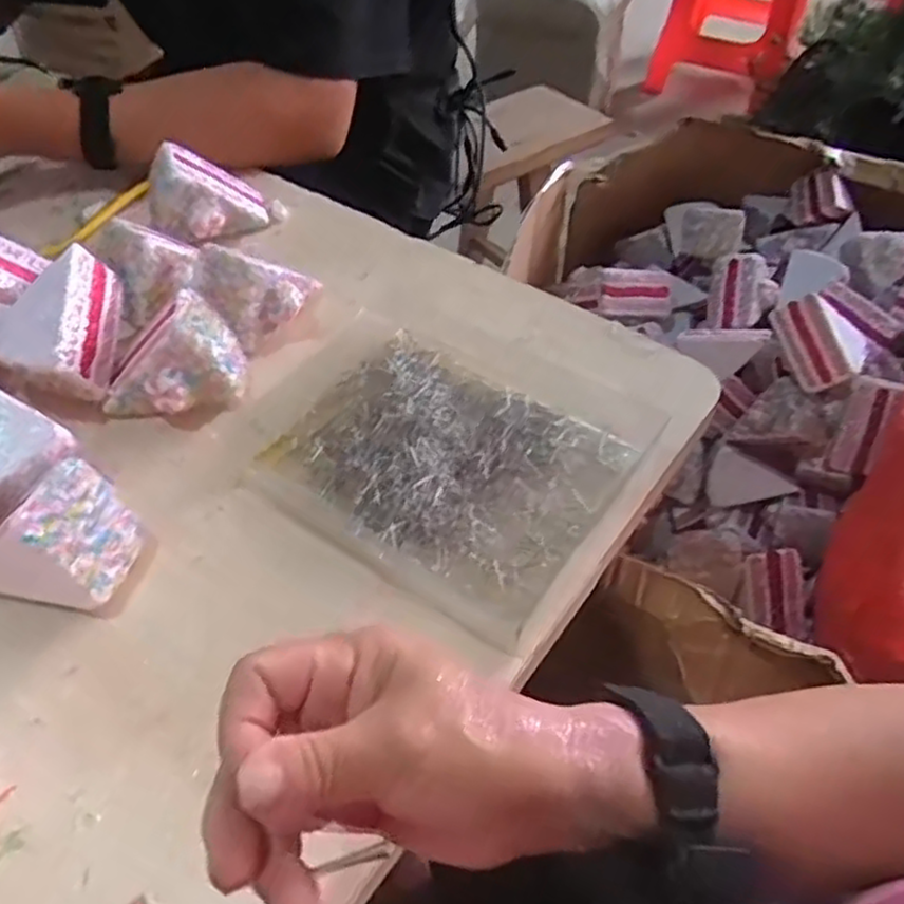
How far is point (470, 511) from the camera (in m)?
0.47
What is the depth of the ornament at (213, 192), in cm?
62.5
